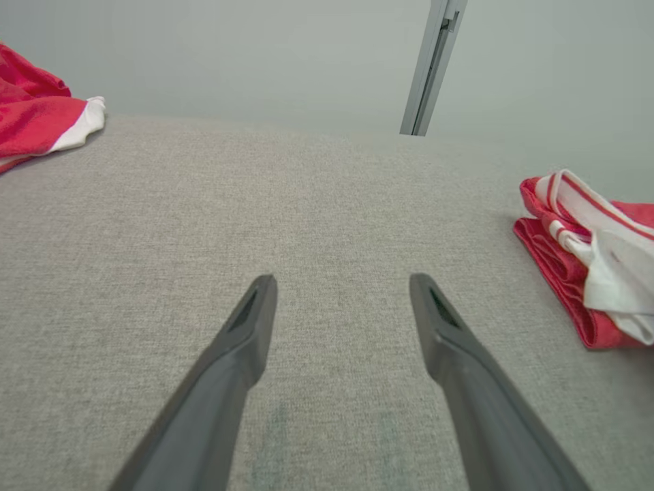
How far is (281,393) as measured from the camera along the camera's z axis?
6.01 inches

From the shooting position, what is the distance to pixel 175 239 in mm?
214

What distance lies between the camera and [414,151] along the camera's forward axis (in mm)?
372

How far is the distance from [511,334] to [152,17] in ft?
2.19

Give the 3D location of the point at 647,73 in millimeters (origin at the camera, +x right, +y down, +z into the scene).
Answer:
(724, -390, 671)

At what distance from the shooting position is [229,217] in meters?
0.24

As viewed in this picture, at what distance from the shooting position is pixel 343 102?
663mm

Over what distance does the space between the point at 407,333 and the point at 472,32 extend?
66.7 centimetres

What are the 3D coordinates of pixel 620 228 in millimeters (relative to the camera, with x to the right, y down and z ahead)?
(178, -10, 189)

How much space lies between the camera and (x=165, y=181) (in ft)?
0.88

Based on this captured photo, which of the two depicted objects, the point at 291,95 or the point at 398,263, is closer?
the point at 398,263

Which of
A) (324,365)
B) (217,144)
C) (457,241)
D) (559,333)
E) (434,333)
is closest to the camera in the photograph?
(434,333)

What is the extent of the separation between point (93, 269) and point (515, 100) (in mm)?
812

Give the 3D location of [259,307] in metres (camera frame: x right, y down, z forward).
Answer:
(-0.018, 0.016, 0.090)

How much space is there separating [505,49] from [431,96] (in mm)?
167

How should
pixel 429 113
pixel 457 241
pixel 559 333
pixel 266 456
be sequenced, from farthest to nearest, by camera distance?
pixel 429 113 → pixel 457 241 → pixel 559 333 → pixel 266 456

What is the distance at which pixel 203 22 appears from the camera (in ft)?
1.80

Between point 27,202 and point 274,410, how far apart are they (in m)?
0.22

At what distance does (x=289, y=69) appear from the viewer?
2.005ft

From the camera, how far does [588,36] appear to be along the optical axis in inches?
24.30

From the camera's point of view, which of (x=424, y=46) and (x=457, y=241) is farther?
(x=424, y=46)

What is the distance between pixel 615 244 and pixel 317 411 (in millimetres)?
191
